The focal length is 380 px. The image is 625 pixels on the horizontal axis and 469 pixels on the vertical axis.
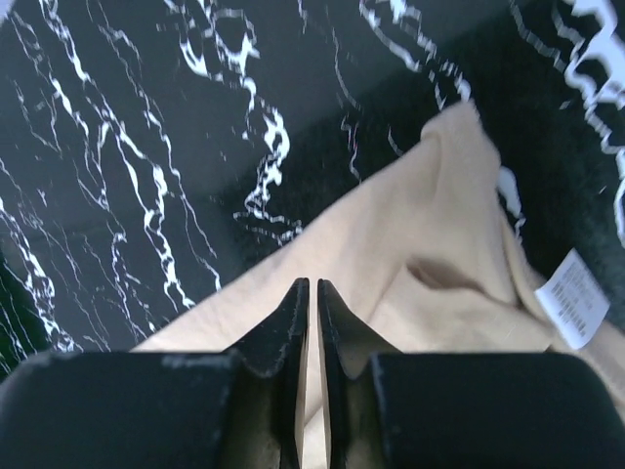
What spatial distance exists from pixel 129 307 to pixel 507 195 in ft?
1.013

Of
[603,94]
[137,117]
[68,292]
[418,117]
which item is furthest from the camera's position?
[68,292]

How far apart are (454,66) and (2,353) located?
0.607 metres

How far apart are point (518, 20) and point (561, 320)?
0.415ft

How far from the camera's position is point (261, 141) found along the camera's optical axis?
0.753 ft

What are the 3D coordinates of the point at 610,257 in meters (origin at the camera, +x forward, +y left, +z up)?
(0.165, -0.128, -0.008)

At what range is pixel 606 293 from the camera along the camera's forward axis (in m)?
0.168

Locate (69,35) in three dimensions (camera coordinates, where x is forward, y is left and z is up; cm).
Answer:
(28.1, 18.4, 15.1)

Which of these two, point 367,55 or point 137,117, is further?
point 137,117

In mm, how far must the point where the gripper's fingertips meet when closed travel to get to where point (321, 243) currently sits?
76

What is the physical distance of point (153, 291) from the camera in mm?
313

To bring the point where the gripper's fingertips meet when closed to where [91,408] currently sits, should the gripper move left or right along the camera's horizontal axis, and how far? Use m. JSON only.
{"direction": "left", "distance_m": 0.017}

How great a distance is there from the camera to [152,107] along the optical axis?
26.2cm

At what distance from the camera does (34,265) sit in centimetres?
39.2

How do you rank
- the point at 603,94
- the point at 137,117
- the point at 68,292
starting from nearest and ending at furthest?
the point at 603,94 < the point at 137,117 < the point at 68,292

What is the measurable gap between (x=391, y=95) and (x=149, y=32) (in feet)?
0.554

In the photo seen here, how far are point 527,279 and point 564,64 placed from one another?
0.090m

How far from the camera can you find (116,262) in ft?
1.069

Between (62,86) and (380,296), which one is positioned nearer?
(380,296)

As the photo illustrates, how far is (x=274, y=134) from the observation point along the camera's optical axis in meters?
0.224

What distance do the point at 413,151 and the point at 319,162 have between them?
2.15 inches

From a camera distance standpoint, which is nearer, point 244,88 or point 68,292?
point 244,88

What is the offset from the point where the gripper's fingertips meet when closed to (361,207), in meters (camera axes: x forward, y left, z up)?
(0.054, -0.026, 0.036)

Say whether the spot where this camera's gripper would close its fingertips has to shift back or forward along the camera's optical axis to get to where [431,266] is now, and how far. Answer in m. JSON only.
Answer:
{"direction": "forward", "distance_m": 0.038}

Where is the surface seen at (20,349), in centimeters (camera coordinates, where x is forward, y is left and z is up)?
(45.9, 35.9, -13.4)

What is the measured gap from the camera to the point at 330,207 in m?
0.220

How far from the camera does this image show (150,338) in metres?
0.329
